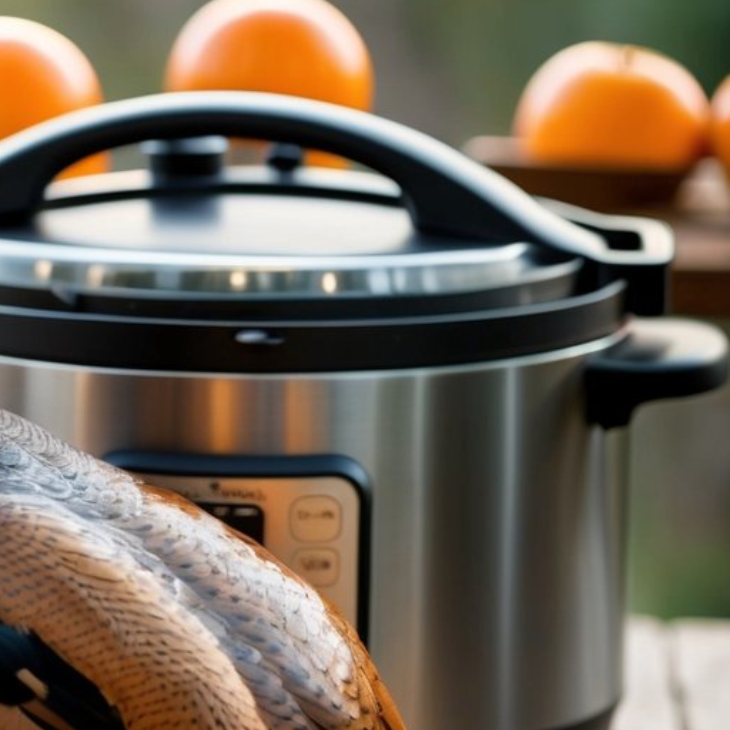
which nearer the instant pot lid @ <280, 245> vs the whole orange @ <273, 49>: instant pot lid
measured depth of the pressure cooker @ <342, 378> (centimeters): 101.6
